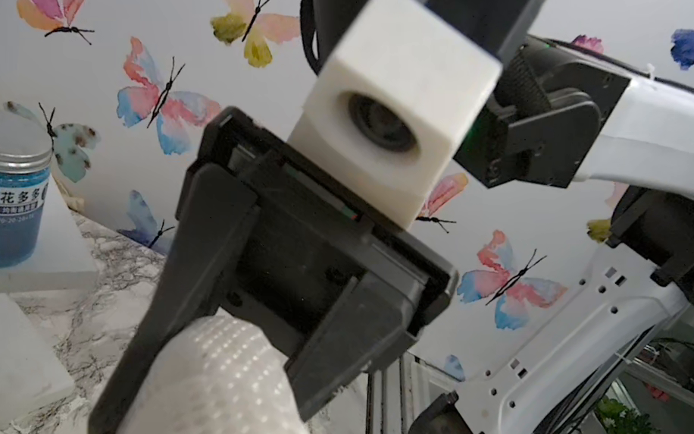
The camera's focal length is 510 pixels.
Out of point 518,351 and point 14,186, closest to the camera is point 14,186.
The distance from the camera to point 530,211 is 733 mm.
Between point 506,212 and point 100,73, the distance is 586 mm.
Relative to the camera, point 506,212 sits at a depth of 735 mm.
